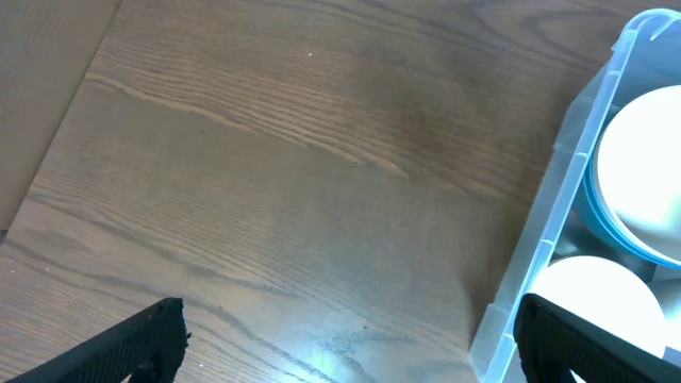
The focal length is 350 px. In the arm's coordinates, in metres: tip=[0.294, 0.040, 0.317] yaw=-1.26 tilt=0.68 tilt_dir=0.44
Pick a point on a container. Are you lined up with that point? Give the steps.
Container: pixel (642, 69)
Going straight down, the gripper lands at: (367, 279)
Error right in the image: about 0.289 m
Error up in the image: about 0.219 m
Image right, in the arm's axes = (cos(yaw), sin(yaw)) = (cos(-1.26), sin(-1.26)) = (0.306, -0.952)
Image up, in the arm's axes = (-sin(yaw), cos(yaw)) = (0.952, 0.306)
Move = error right * image right + error up * image up = 0.289 * (0.306, -0.952) + 0.219 * (0.952, 0.306) = (0.297, -0.208) m
Goal = tip + move = (0.294, 0.040) + (0.297, -0.208) = (0.591, -0.168) m
Length of the move = sqrt(0.297^2 + (-0.208)^2) = 0.363 m
Lined up (within 0.02 m)? 0.363 >= 0.02, so no
